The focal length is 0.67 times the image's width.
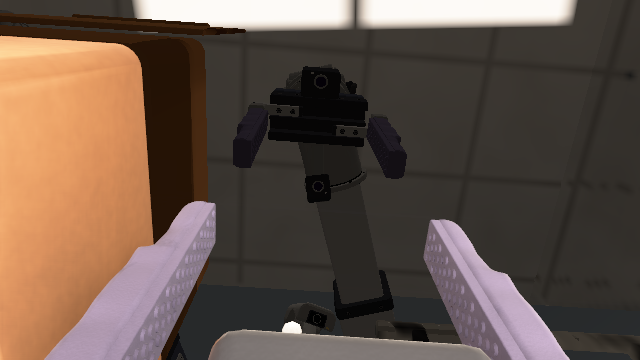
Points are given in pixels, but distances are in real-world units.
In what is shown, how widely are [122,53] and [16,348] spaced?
4.45 inches

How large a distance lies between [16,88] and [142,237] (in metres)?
0.104

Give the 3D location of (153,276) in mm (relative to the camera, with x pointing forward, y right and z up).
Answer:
(112, -43, -25)

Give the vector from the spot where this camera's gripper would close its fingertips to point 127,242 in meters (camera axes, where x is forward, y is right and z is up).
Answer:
(0.017, -0.082, -0.007)

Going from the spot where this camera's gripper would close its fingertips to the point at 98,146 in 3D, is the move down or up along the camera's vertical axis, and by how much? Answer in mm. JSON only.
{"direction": "up", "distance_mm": 31}

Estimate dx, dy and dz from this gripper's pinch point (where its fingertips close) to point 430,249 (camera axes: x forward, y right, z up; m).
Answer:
(-0.008, 0.040, -0.006)

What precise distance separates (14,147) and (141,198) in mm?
89

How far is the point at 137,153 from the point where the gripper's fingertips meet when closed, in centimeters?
8.9

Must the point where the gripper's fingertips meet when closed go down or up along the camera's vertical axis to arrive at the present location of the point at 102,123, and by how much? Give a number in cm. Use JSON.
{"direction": "up", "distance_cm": 4.0}

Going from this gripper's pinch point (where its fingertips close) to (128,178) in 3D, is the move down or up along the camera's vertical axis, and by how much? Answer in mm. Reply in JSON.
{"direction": "up", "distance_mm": 20}

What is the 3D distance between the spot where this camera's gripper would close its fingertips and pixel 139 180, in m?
0.087

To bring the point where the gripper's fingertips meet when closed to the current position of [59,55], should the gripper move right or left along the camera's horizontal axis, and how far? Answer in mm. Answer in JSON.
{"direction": "left", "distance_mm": 82}

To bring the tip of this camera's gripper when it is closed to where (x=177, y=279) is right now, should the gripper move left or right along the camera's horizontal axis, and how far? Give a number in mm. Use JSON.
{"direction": "left", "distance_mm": 40}

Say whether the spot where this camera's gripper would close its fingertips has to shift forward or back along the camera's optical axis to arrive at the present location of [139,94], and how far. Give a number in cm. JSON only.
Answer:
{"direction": "forward", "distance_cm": 2.0}

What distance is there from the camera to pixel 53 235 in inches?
5.10

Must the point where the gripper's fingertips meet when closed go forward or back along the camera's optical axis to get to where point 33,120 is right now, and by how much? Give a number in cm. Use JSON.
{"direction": "back", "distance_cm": 5.1}

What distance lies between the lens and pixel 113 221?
0.170m

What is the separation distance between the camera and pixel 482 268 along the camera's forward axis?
0.428 feet

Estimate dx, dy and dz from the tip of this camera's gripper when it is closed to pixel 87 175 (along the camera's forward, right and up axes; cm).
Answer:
(-2.0, -8.0, 2.1)

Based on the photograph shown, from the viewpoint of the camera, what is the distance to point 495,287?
0.121 meters
